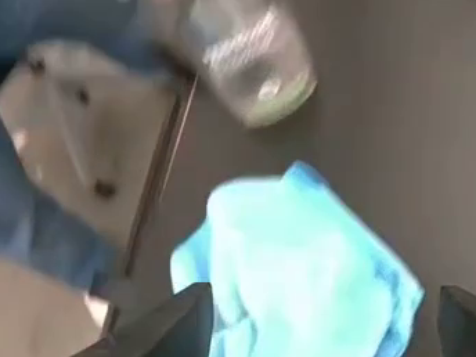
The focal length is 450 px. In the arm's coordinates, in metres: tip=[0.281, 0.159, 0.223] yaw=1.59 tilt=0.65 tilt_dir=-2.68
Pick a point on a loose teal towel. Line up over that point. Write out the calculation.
Loose teal towel: at (299, 305)
Going straight down, the gripper lands at: (396, 315)
Gap right in the picture ~ -0.059 m
Gap up in the picture ~ 0.006 m
Picture right, in the arm's axes = (cos(yaw), sin(yaw)) = (cos(1.59), sin(1.59)) = (-0.019, 1.000)
Picture up, in the arm's axes = (-sin(yaw), cos(yaw)) = (-1.000, -0.019)
Move = gap right * picture right + gap up * picture up = -0.059 * (-0.019, 1.000) + 0.006 * (-1.000, -0.019) = (-0.005, -0.059) m
Goal = tip + move = (0.281, 0.159) + (-0.005, -0.059) = (0.276, 0.100) m
Length of the move = sqrt((-0.005)**2 + (-0.059)**2) = 0.059 m
Lined up before moving (within 0.02 m)? 0.059 >= 0.02, so no
